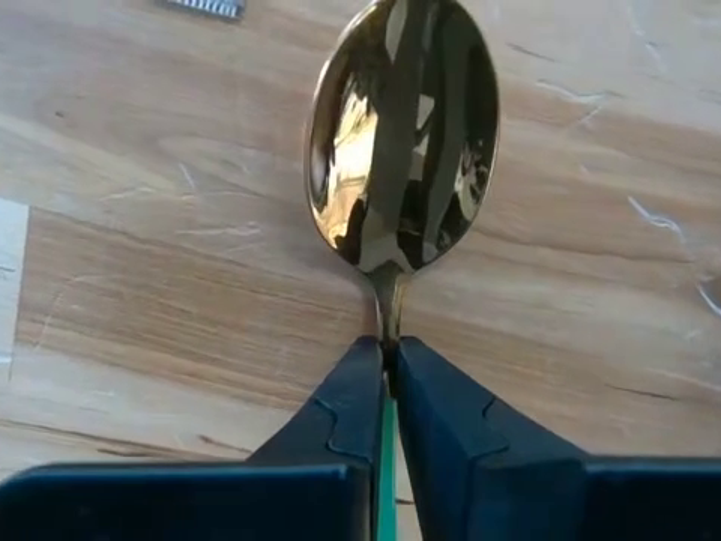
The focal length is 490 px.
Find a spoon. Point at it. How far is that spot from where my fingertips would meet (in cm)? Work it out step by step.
Where the fingertips would meet: at (392, 356), depth ~ 10.9 cm
Spoon: at (403, 143), depth ~ 9.2 cm
Forward = object depth - fingertip depth = 9.2 - 10.9 = -1.7 cm
Right of the fingertips ~ 0.0 cm
Down from the fingertips ~ -4.3 cm
Straight-line distance = sqrt(forward**2 + right**2 + down**2) = sqrt((-1.7)**2 + 0.0**2 + (-4.3)**2) = 4.6 cm
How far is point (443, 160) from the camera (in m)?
0.094
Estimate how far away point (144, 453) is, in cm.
11.3
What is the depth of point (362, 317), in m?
0.106
